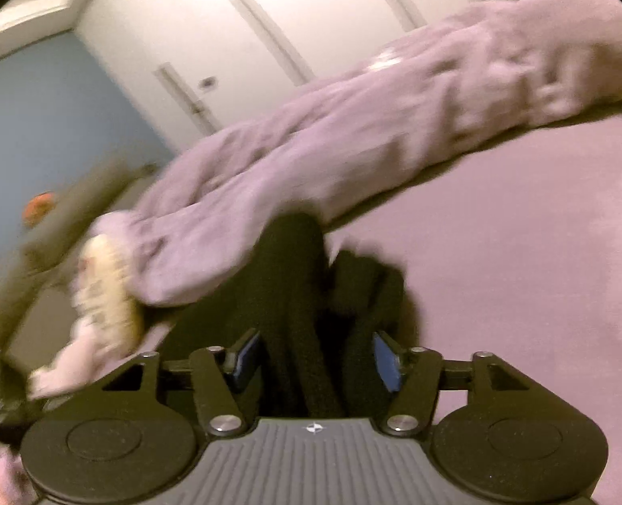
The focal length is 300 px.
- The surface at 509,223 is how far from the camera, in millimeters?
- 232mm.
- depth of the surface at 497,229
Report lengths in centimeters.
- 23.8cm.
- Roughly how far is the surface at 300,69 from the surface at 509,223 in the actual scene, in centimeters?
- 186.1cm.
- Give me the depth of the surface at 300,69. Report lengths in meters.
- 1.673m.
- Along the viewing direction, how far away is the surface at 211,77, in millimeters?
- 1764mm.
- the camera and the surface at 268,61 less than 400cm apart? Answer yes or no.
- Yes.
